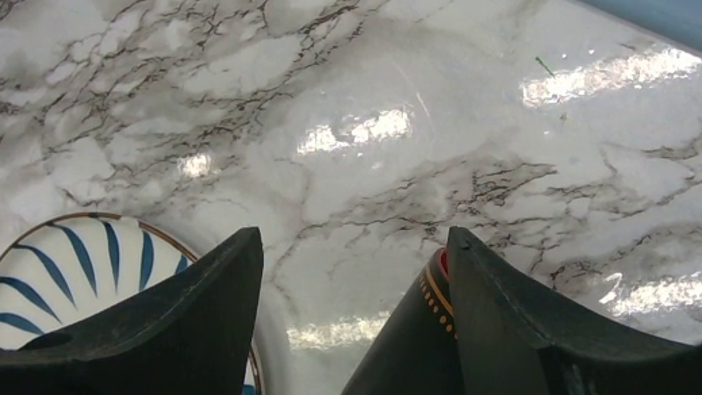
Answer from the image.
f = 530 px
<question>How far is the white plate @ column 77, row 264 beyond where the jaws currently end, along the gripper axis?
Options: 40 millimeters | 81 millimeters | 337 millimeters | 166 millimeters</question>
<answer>81 millimeters</answer>
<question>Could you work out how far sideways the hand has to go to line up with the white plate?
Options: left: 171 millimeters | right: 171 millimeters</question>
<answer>left: 171 millimeters</answer>
